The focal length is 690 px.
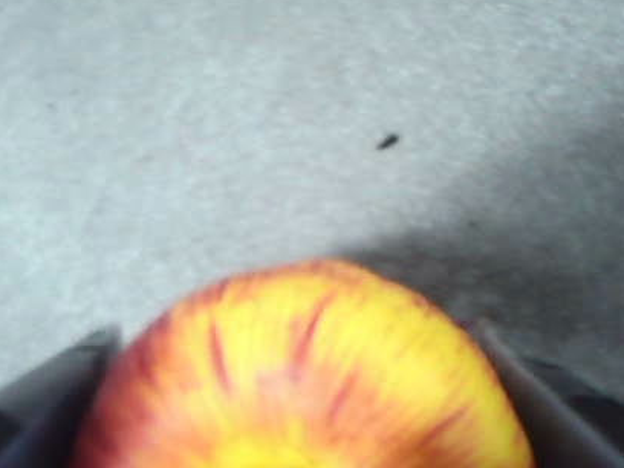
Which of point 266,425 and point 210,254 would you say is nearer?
point 266,425

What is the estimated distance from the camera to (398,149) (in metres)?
0.144

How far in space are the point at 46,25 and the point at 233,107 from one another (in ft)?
0.152

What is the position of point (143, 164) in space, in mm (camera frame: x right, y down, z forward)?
(-37, -15, 148)

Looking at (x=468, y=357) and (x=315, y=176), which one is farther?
(x=315, y=176)

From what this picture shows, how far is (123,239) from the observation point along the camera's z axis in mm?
148

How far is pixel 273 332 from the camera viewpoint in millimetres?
87

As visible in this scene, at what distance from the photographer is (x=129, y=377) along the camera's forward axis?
0.093 meters

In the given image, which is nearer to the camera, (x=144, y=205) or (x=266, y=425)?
(x=266, y=425)

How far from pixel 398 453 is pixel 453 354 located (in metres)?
0.016

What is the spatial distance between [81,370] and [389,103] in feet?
0.263

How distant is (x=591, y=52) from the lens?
141 millimetres

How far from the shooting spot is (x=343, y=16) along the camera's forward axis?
0.146 m

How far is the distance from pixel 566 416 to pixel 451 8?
0.282ft

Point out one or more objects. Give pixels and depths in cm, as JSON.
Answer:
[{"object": "apple", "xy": [306, 432], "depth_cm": 8.4}]

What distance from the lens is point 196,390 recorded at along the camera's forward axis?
86mm

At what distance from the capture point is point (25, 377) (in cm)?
10.6

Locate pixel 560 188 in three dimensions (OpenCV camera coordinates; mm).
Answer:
(51, -9, 141)
